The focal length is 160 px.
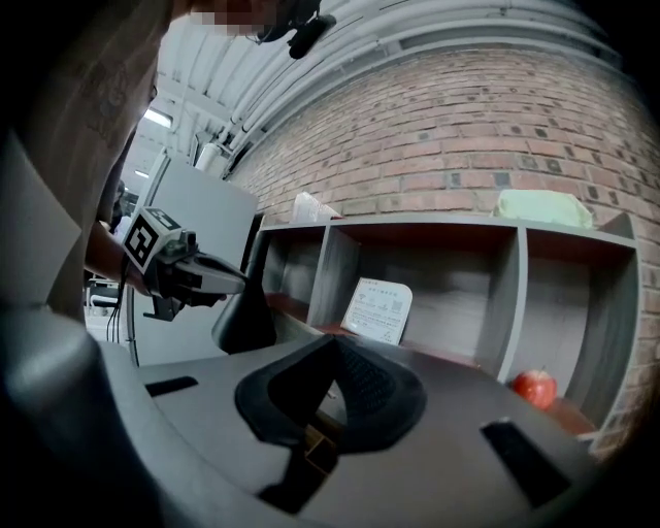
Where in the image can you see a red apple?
(534, 388)

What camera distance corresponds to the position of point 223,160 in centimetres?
200.6

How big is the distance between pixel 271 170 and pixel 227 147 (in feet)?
5.438

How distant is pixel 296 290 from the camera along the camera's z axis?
0.522 metres

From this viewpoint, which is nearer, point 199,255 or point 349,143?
point 199,255

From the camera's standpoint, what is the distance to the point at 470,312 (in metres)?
0.227

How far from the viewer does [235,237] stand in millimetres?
715

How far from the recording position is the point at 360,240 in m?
0.370

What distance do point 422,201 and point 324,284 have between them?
0.303 meters

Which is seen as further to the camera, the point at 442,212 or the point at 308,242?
the point at 308,242

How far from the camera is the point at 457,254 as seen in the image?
0.854 feet

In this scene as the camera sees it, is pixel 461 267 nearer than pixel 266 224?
Yes

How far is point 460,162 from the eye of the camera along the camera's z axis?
282 mm

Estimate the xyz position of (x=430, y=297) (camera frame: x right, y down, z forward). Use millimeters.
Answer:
(196, 77, 281)

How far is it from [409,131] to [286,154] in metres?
0.829

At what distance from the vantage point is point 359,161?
485mm

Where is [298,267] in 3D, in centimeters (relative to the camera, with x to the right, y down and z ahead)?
(-12.4, 2.7, 53.5)

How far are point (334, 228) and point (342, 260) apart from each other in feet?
0.248
